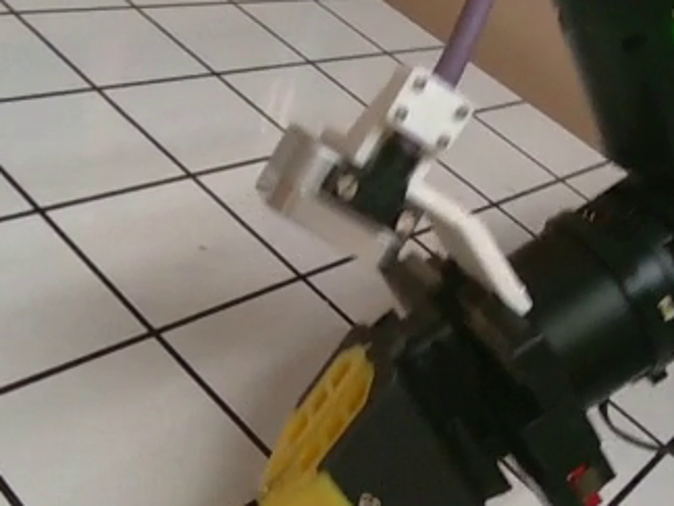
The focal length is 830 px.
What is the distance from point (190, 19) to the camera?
2.217ft

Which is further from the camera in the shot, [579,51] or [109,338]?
[109,338]

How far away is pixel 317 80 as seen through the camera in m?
0.666

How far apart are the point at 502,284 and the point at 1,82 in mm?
394

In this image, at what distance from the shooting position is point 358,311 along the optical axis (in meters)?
0.451

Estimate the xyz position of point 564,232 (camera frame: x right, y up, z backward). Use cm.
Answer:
(7.3, 0.6, -26.2)

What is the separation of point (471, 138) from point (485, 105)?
0.255 feet

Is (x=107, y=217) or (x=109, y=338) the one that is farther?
(x=107, y=217)

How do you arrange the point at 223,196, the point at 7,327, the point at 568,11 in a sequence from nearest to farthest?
the point at 568,11
the point at 7,327
the point at 223,196

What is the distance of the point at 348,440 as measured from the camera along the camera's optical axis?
0.236 meters

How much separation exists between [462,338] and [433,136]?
61 mm

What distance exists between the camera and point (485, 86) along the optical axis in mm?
773

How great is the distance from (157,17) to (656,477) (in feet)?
1.607

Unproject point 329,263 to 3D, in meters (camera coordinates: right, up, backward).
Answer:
(-0.004, -0.007, -0.477)

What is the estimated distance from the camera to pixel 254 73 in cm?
63.7

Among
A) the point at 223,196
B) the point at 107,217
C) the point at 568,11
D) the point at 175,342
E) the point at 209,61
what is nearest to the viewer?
the point at 568,11

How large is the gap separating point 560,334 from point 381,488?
0.231 ft

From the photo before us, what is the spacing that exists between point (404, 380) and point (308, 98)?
42.6 centimetres

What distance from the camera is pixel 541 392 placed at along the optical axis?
8.46 inches

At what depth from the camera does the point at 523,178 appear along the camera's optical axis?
64.8 centimetres

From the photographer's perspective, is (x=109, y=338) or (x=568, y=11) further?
(x=109, y=338)

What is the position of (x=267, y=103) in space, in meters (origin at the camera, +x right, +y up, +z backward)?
(-0.049, 0.106, -0.607)

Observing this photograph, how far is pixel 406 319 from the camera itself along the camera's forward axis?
258 millimetres
